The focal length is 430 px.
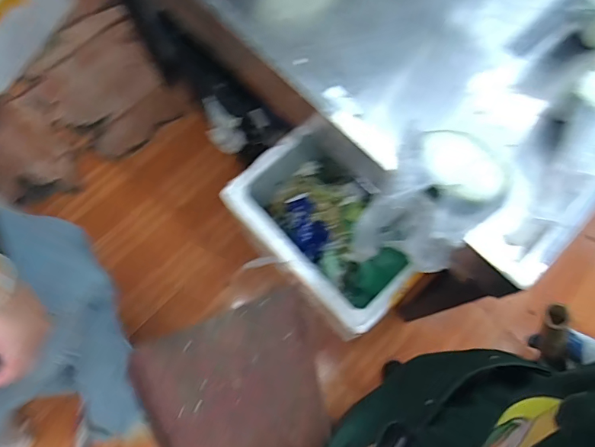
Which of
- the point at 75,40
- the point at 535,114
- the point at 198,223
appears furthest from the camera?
the point at 75,40

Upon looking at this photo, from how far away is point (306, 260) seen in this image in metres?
0.933

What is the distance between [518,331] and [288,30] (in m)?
1.098

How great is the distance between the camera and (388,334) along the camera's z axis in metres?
1.302

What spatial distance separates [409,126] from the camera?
671 millimetres

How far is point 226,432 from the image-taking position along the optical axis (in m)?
0.745

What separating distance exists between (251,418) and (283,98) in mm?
557

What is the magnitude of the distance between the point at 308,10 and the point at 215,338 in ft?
2.075

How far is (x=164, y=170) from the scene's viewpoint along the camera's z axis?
1.414 metres

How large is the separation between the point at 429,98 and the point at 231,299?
963 mm

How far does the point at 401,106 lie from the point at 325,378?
80.7cm

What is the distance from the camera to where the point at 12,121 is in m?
1.506

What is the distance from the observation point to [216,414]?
75.8 cm

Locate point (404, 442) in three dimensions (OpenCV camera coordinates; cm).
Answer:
(11.2, 22.9, 44.6)

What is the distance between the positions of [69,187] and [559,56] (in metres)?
1.418

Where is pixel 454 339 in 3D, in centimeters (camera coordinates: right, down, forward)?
(48.5, 35.9, 131.0)

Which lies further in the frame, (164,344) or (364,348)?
(364,348)

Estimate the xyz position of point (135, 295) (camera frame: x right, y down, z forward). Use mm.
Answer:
(-502, 224, 1393)

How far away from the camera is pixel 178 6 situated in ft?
2.830

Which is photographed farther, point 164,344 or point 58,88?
point 58,88

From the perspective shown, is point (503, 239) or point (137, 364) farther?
point (137, 364)

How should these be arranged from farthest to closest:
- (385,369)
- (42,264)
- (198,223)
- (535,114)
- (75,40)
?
(75,40) → (198,223) → (385,369) → (535,114) → (42,264)

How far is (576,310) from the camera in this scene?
1333 millimetres
